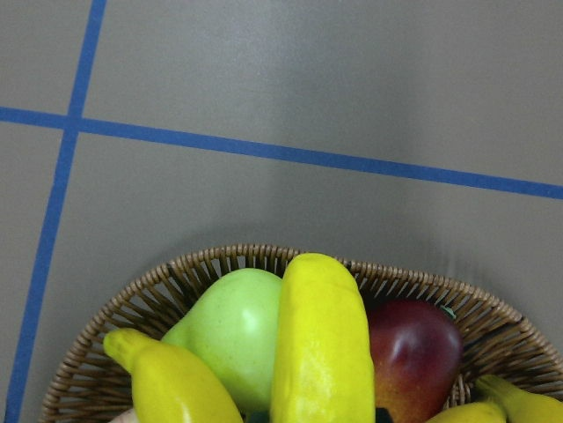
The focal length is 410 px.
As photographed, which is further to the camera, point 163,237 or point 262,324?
point 163,237

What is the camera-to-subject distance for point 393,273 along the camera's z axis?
234 millimetres

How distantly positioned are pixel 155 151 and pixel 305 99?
0.371 feet

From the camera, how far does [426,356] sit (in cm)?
20.9

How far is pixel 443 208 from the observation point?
0.290m

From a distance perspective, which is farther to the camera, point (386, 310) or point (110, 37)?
point (110, 37)

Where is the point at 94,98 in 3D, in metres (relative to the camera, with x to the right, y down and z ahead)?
(-0.131, -0.078, 0.284)

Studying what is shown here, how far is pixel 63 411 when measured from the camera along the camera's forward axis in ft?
0.734

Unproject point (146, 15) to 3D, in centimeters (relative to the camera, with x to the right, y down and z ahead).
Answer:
(-9.9, -14.2, 29.6)

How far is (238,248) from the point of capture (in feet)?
0.759

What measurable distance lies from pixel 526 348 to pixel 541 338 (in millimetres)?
11

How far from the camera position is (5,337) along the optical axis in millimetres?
258

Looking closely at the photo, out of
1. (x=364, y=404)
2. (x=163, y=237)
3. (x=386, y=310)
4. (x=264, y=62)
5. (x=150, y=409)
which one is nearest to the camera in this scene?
(x=364, y=404)

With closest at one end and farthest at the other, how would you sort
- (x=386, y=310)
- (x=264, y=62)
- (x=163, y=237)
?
(x=386, y=310), (x=163, y=237), (x=264, y=62)

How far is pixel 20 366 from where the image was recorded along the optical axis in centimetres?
25.6

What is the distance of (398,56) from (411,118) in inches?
1.92

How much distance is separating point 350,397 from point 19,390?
229 mm

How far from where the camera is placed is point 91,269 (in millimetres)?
268

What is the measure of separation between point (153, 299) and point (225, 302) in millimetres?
80

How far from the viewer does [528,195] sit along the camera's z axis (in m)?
0.295

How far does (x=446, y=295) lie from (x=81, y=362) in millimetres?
211

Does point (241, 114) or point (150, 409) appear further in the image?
point (241, 114)

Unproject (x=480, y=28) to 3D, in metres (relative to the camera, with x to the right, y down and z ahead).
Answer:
(0.153, -0.140, 0.312)
